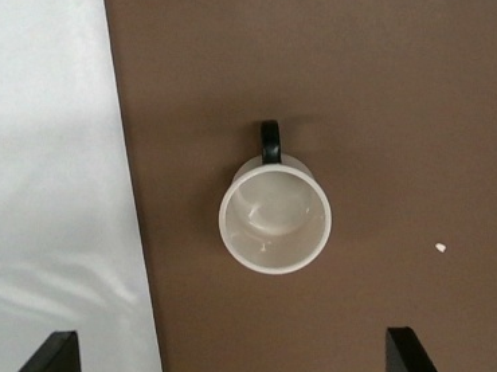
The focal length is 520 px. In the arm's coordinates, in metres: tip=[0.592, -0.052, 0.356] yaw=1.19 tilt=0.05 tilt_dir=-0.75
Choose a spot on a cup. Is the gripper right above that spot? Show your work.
Cup: pixel (276, 212)
Going straight down, the gripper lands at: (259, 166)
Offset right in the image ≈ 0.014 m
Offset up in the image ≈ -0.064 m
Image right, in the arm's axes = (cos(yaw), sin(yaw)) = (cos(1.19), sin(1.19)) = (0.372, 0.928)
Image up, in the arm's axes = (-sin(yaw), cos(yaw)) = (-0.928, 0.372)
Move = offset right · image right + offset up · image up = 0.014 · (0.372, 0.928) + (-0.064) · (-0.928, 0.372) = (0.065, -0.011) m
New position = tip + move = (0.592, -0.052) + (0.065, -0.011) = (0.657, -0.063) m
Distance to move = √(0.065² + (-0.011)²) = 0.066 m
Lined up (within 0.02 m)? 0.066 ≥ 0.02, so no
